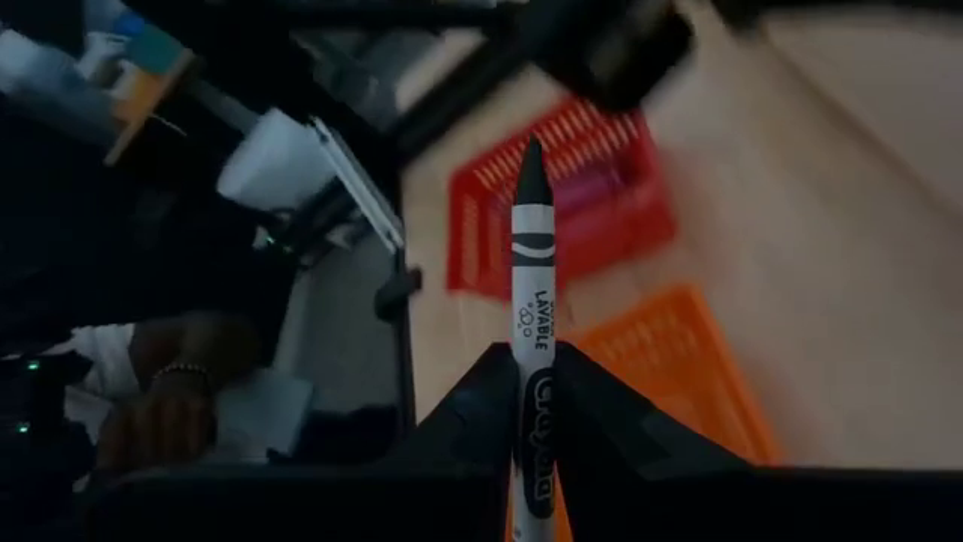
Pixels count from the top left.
| the thin grey-white paper-wrapped crayon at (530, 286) in-plane end effector correction | 0.1 inches to the left, 0.9 inches up |
| distance from camera to the thin grey-white paper-wrapped crayon | 3.5 inches |
